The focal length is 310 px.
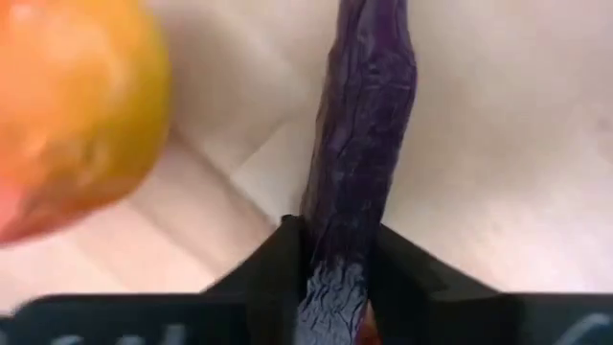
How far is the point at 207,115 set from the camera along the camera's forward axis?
0.344ft

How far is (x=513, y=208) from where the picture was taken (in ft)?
0.32

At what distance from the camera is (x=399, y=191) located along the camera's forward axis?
0.10 meters

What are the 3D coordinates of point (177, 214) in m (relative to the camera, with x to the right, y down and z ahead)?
(-0.052, 0.015, 0.126)

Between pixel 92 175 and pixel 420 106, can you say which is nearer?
pixel 92 175

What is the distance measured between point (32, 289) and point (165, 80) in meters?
0.17

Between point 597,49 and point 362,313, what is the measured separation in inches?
3.58

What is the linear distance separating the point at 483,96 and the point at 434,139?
0.67 inches

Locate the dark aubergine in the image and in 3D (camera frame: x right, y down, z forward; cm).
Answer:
(363, 144), at (1.4, -0.7, 7.3)

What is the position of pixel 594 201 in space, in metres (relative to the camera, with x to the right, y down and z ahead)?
(0.086, 0.008, 0.091)

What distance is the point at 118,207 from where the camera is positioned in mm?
131

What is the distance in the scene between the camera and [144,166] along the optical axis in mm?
78

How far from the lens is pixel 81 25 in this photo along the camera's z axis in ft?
0.20

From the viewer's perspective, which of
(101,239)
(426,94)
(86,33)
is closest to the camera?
(86,33)

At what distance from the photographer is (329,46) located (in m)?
0.09

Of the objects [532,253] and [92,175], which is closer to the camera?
[92,175]

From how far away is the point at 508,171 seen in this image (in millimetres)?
93

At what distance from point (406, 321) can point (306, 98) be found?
0.07 metres
